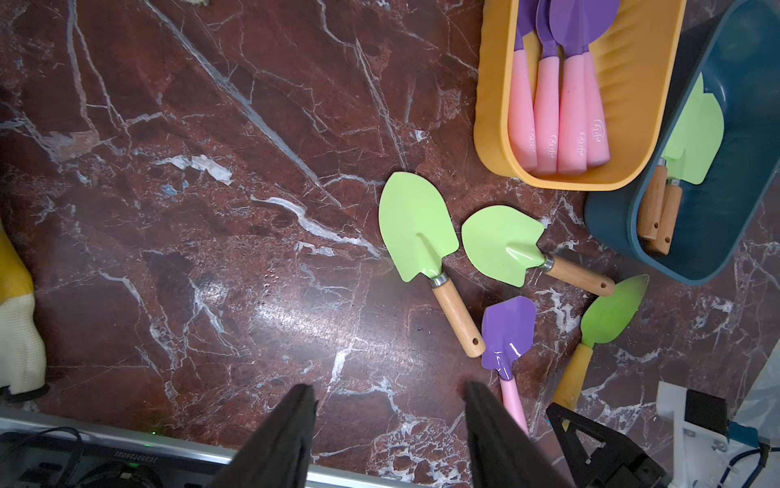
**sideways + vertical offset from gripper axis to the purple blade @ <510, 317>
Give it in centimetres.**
13.7 centimeters to the right, then 12.1 centimeters down.

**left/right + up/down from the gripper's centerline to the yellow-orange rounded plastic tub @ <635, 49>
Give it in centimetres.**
23.3 centimeters to the right, then 12.4 centimeters up.

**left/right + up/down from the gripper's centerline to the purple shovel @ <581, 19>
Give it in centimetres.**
17.8 centimeters to the right, then 14.7 centimeters up.

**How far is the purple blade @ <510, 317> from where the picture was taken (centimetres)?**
~30.6 centimeters.

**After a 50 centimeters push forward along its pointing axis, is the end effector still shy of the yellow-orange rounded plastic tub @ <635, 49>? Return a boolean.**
False

